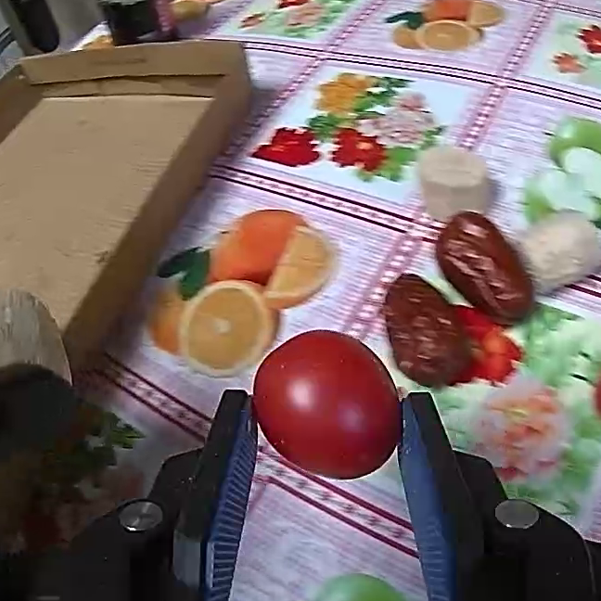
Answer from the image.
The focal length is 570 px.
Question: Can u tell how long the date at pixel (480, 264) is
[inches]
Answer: ~1.8 inches

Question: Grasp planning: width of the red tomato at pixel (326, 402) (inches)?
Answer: ~1.1 inches

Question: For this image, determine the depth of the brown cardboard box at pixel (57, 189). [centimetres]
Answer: ~31.6 centimetres

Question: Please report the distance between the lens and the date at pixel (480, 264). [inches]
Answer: ~8.1 inches

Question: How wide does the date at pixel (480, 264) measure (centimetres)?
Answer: ~2.6 centimetres

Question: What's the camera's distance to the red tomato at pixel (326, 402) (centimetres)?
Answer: ~10.9 centimetres

